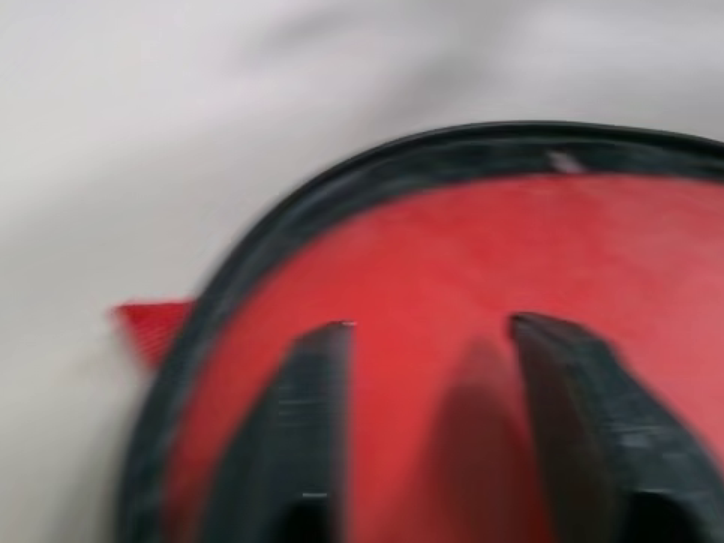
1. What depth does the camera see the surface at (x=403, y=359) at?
4.3 in
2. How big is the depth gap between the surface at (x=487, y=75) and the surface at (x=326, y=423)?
5.8 in
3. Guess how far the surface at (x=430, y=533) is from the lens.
3.6 in
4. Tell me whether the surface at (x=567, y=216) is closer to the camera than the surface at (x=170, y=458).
no
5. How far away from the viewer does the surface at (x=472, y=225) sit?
5.1 in
